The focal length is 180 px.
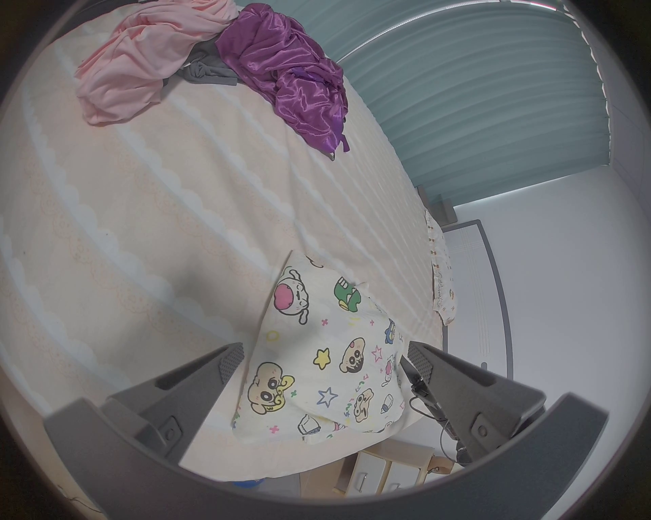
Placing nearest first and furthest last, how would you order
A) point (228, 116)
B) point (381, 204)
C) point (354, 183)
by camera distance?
point (228, 116), point (354, 183), point (381, 204)

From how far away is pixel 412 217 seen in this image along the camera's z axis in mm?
823

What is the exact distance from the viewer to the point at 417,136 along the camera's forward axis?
1120mm

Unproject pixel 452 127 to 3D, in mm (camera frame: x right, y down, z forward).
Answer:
(986, -1022, 953)

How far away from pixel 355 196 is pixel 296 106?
0.712ft

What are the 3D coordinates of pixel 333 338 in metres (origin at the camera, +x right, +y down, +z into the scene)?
(0.009, 0.083, 0.175)

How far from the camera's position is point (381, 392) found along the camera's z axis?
211 mm

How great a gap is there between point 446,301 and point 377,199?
2.377 ft

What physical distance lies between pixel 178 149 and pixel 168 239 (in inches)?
3.80

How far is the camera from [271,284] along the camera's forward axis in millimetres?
181

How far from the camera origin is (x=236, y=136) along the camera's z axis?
0.177m

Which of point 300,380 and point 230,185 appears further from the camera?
point 230,185

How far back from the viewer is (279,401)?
121mm

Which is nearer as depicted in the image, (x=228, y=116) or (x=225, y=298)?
(x=225, y=298)

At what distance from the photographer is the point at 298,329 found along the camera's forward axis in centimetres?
15.2

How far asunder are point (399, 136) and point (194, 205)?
61.86 inches

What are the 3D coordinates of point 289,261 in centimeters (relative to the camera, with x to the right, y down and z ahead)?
(-4.0, 0.1, 19.7)

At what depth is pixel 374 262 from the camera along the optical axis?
0.371 m

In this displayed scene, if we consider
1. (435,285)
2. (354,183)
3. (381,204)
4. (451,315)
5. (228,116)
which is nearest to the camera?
(228,116)

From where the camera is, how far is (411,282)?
1.853 feet

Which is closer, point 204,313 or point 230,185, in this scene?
point 204,313

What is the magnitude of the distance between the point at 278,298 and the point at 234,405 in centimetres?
11.0

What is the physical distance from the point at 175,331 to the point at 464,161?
6.248 feet
